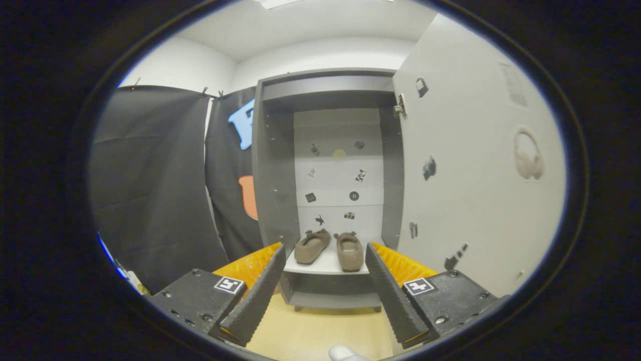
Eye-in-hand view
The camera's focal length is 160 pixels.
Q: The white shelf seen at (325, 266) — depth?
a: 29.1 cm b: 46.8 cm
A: b
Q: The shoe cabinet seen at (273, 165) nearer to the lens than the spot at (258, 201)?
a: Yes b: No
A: b
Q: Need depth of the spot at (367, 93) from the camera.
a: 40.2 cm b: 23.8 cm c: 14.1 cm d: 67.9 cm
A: a
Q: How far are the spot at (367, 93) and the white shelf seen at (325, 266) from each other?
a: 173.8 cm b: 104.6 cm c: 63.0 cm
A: c
